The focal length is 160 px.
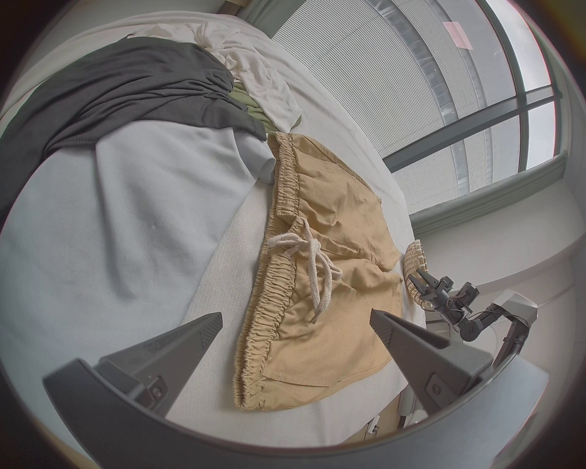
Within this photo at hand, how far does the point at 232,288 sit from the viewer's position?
131 mm

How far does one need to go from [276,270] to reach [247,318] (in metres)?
0.050

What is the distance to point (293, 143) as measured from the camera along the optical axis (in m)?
0.213

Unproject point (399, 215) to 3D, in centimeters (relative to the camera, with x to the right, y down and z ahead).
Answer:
(59.5, -10.7, 77.0)

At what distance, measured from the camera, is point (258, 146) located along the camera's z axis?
0.157 m

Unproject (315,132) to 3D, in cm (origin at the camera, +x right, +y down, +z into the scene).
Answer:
(5.6, -25.0, 34.1)

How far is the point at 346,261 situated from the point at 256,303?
155 mm

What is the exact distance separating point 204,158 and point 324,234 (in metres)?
0.167

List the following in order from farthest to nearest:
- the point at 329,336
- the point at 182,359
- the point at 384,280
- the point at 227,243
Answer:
1. the point at 384,280
2. the point at 329,336
3. the point at 227,243
4. the point at 182,359

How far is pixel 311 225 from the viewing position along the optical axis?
206 mm

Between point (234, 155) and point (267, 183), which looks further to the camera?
point (267, 183)

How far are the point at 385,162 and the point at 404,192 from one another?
15.33 inches

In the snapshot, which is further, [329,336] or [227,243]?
[329,336]

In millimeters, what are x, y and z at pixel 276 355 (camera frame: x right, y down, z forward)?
(-15, 112, 124)

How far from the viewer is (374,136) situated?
106.1 centimetres

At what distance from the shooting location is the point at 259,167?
0.543ft

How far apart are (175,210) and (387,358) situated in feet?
1.578

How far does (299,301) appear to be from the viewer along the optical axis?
5.69 inches

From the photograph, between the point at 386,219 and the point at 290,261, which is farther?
the point at 386,219

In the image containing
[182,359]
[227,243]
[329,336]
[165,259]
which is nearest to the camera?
[182,359]

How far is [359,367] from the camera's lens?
212mm

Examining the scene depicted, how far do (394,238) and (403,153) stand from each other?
107.3 centimetres

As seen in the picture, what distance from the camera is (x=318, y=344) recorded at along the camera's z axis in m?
0.171
